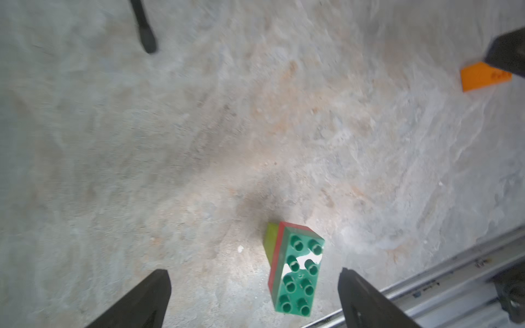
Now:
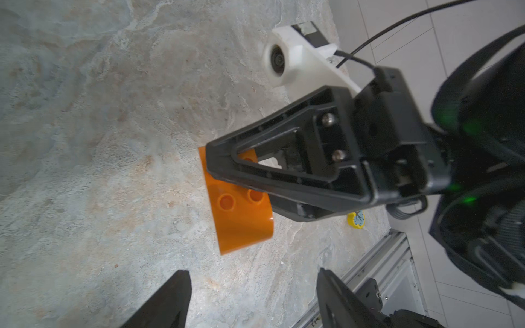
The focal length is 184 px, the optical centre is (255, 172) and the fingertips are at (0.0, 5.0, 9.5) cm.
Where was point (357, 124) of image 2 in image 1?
out of view
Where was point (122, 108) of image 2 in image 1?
[266, 15]
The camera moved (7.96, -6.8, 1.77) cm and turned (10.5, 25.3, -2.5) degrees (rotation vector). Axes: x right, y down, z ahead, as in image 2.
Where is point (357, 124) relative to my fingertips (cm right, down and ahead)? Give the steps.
Match in image 1: out of view, so can't triangulate
Depth: about 10.6 cm
Right of the camera: about 5.9 cm
Down from the camera: about -2.6 cm
Offset = (right, down, depth) - fingertips = (5.9, -2.6, 10.6) - (0.0, 5.0, 9.5) = (5.9, -7.6, 1.1) cm
Between the fingers? no
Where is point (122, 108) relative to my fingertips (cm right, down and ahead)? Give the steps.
Match in image 1: (266, 15)
Lens distortion: small
With the camera's turn undone = (266, 15) rotated by (-10.5, -25.3, 2.5) degrees = (191, 58)
Parallax in x = 191 - 122 = 69 px
Pixels from centre = 191 - 255 = -64 px
Depth = (focal length * move right - pixels from centre * move ahead) / parallax = (184 * 7.96 - (-64) * 1.77) / 69 = (1464.64 - (-113.28)) / 69 = 1577.92 / 69 = 22.9 cm
Right of the camera: about -16.6 cm
Down from the camera: about -7.5 cm
Offset = (right, down, depth) - fingertips = (-16.6, -7.5, 22.9) - (0.0, 5.0, 9.5) = (-16.6, -12.5, 13.4) cm
Between the fingers? no
